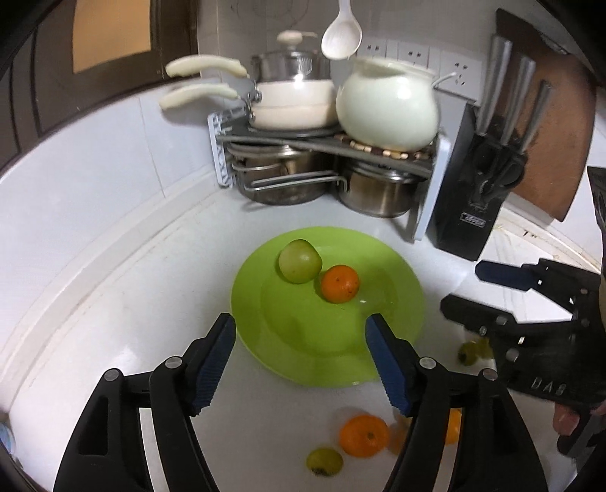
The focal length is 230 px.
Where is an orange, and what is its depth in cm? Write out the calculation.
Position in the image: (339, 284)
Endpoints: (320, 284), (359, 284)
Span in pixels = 359 − 320 = 39 px
True span ≈ 4.3 cm
Distance from the camera = focal length × true span ÷ span in pixels = 230 × 4.3 ÷ 39 = 25.4 cm
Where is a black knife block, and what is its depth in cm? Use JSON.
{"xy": [464, 223], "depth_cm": 28.7}
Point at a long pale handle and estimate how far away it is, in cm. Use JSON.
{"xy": [186, 94], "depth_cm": 27.0}
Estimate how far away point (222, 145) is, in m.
0.399
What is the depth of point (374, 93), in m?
0.223
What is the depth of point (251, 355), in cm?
22.1
